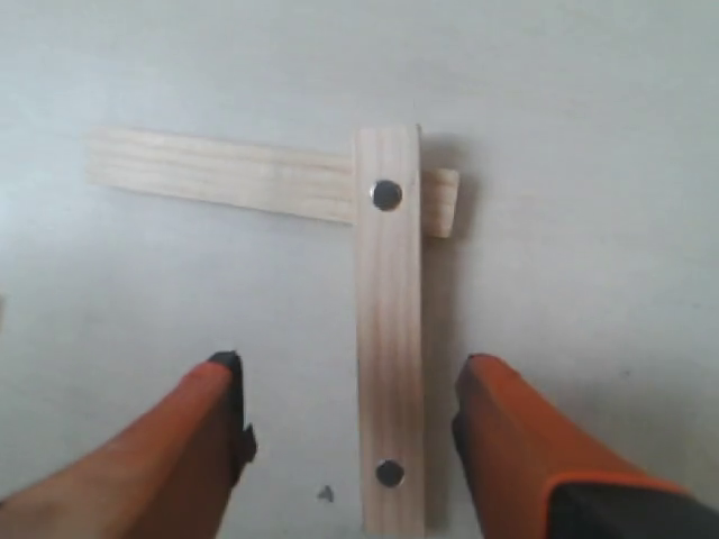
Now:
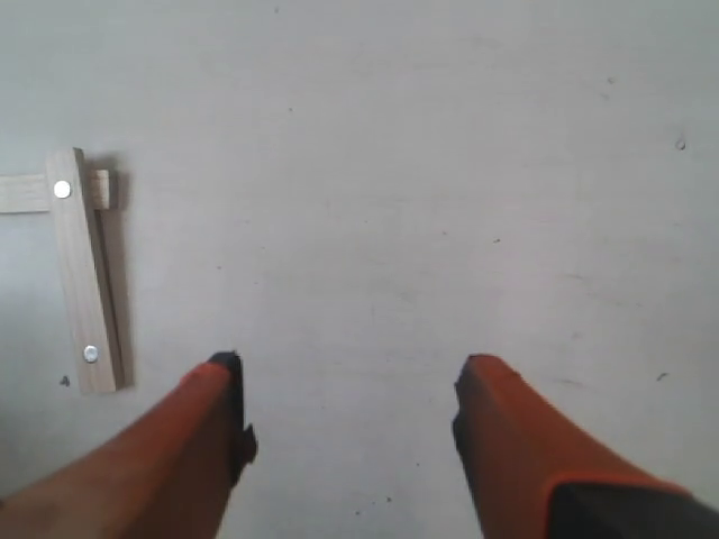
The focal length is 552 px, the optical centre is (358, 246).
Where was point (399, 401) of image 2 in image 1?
out of view
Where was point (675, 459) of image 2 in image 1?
out of view
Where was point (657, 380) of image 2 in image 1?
out of view
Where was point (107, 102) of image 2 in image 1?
[466, 50]
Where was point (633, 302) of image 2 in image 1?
out of view
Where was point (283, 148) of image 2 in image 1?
out of view
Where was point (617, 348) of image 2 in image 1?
out of view
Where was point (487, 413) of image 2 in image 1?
on the gripper
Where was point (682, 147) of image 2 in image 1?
out of view
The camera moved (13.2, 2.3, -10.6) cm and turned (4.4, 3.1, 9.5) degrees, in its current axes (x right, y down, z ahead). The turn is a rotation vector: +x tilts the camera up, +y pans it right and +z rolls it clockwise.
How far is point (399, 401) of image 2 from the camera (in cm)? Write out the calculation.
In image 1: out of view, so can't triangulate
Depth: about 23.3 cm
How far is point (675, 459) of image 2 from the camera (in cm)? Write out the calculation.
In image 1: out of view, so can't triangulate
Depth: about 21.3 cm
